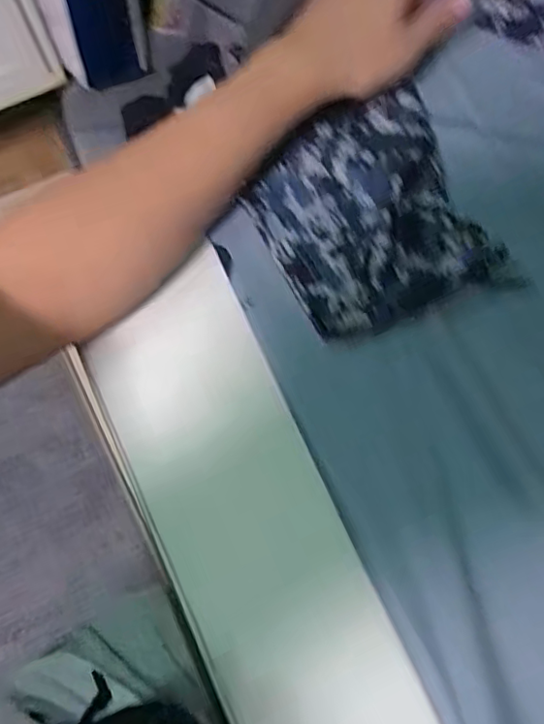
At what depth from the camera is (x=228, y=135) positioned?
0.37 metres

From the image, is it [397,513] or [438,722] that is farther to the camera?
[397,513]

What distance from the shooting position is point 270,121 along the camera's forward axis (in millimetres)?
374

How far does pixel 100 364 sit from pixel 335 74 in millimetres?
246

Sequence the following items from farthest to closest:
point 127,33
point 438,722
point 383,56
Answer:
point 127,33
point 383,56
point 438,722

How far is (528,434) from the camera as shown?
35.3 centimetres

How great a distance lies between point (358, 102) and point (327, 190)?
75 millimetres

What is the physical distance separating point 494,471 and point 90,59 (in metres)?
1.07

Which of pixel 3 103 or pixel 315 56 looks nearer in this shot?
pixel 315 56

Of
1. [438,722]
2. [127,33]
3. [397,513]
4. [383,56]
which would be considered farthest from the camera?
[127,33]

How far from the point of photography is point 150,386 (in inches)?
14.00

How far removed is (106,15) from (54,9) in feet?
0.28

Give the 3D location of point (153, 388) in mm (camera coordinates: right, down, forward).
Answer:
(-75, 16, 356)

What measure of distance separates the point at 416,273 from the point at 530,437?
124mm

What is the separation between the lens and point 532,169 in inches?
15.10

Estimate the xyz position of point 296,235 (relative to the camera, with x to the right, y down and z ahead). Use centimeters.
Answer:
(1.6, -8.7, 38.4)

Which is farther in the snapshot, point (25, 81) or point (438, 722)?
point (25, 81)

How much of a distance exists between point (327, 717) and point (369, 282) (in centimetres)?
24.8

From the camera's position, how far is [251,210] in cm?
39.0

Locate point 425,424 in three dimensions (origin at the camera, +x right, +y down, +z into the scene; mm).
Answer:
(98, 40, 361)

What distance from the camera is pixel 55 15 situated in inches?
38.28

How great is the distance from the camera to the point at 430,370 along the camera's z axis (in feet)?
1.19

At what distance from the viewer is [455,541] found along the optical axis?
0.34m
